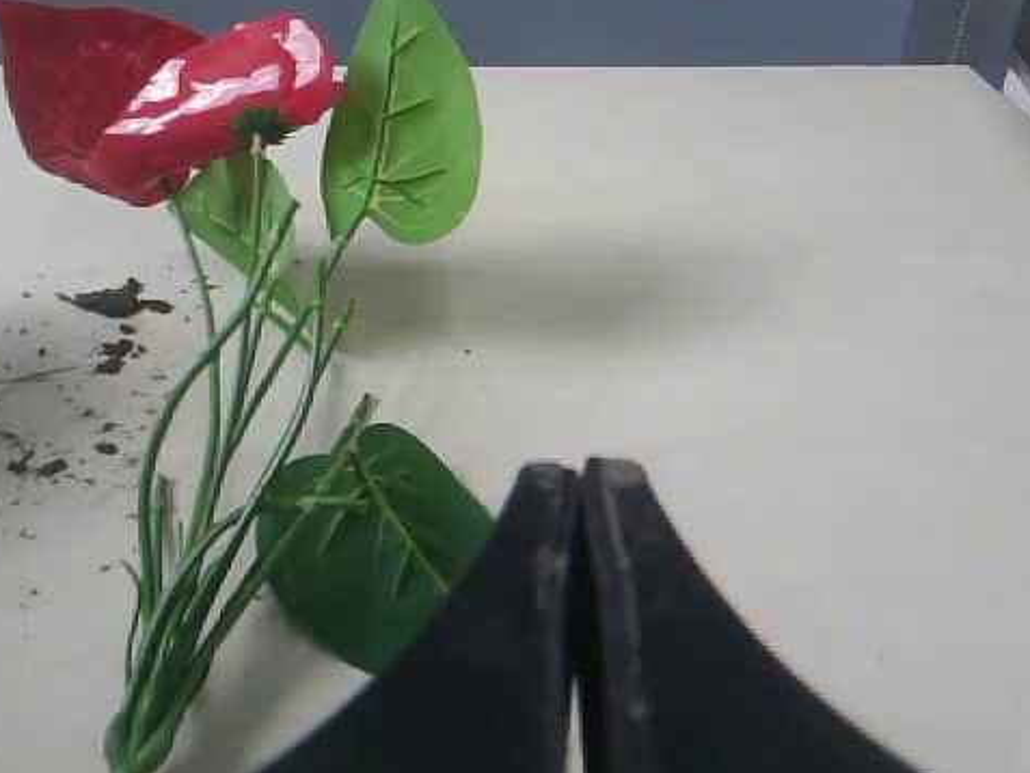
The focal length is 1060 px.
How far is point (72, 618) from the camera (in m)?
0.335
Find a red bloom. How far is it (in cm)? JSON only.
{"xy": [126, 102], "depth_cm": 45.1}
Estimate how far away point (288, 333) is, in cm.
45.1
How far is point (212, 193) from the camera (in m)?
0.444
